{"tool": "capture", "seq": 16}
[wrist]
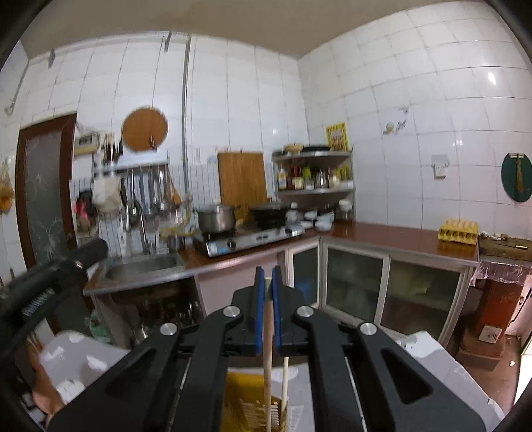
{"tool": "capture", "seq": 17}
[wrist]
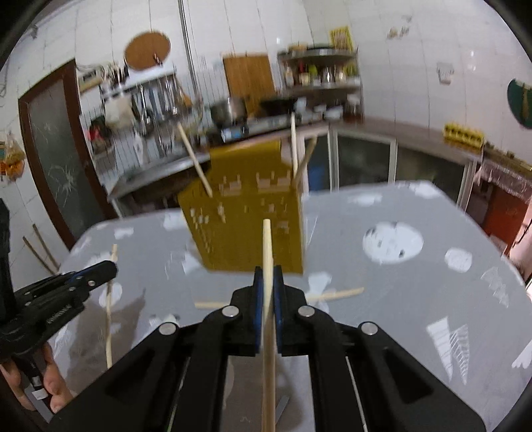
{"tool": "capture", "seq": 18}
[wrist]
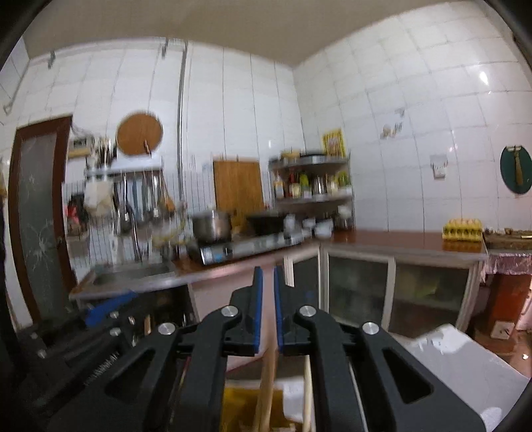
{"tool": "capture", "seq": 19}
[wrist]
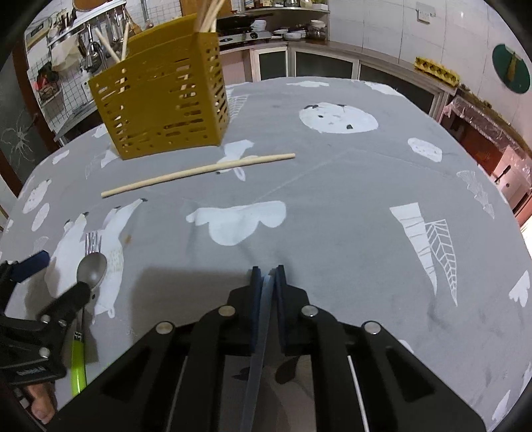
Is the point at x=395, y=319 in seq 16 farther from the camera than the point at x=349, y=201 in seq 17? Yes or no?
yes
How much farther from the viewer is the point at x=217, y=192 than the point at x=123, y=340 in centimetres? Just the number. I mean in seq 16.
71.8
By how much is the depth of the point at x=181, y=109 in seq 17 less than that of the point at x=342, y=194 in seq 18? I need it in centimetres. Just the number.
44.0
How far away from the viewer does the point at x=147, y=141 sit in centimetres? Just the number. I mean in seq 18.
123.2
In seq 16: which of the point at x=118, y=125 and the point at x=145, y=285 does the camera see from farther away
point at x=118, y=125
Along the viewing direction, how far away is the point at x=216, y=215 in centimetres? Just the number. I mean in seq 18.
116.4
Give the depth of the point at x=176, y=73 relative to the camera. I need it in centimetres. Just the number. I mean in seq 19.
14.9
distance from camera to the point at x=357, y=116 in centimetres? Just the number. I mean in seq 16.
158.2
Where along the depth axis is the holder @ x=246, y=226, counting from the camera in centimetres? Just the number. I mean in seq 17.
25.0
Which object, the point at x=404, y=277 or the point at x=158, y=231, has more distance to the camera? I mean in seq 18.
point at x=158, y=231
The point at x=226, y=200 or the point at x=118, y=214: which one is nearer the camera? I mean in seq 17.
point at x=226, y=200
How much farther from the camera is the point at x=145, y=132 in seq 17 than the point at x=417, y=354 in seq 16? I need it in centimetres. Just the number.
69.8
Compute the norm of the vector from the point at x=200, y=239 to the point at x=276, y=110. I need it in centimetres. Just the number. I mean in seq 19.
20.8
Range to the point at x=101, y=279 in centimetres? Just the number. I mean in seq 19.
12.6
